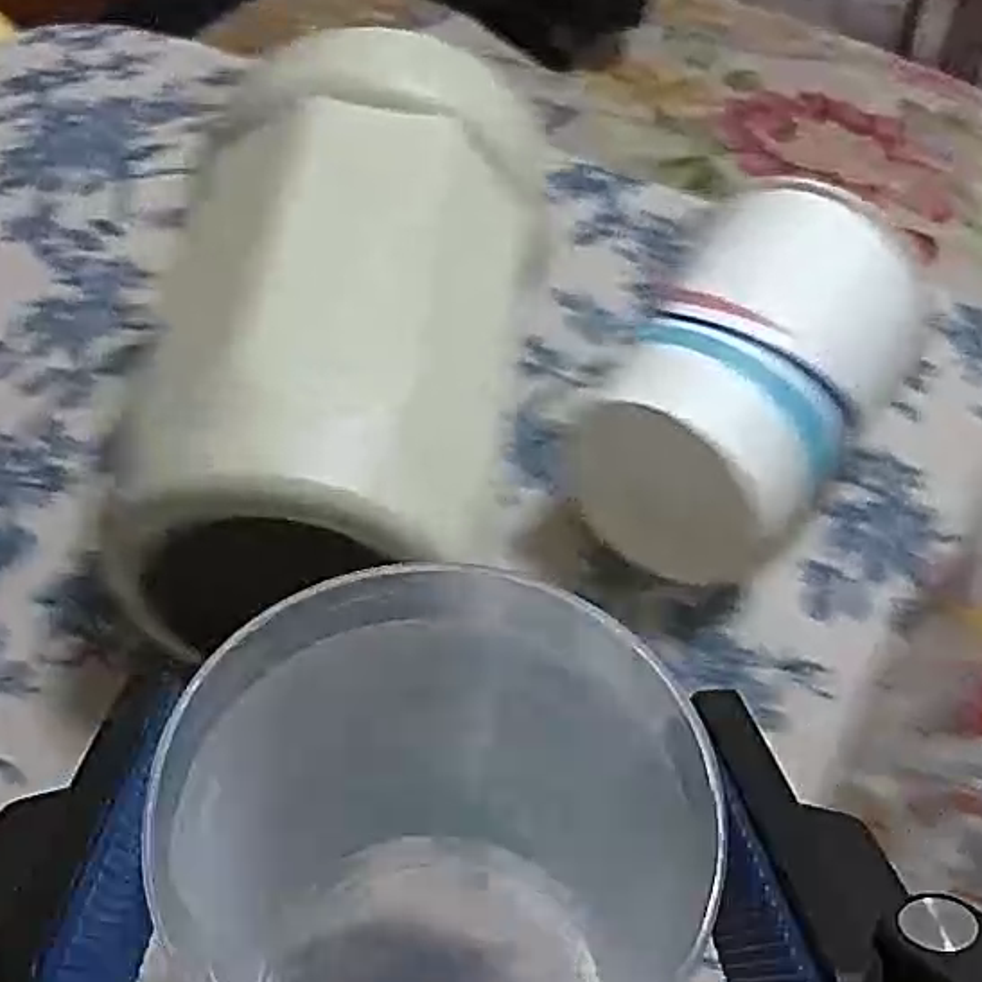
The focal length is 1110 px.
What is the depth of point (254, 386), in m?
0.182
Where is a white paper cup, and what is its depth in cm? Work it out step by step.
Location: (794, 322)
Edge pixels: (650, 317), (845, 450)
Apparent size = √((845 − 650)² + (450 − 317)²) = 236 px
Actual size ≈ 5.2 cm
Depth = focal length × actual size ÷ apparent size = 1110 × 5.2 ÷ 236 = 24.5 cm
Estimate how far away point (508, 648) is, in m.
0.121
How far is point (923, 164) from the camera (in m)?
1.038
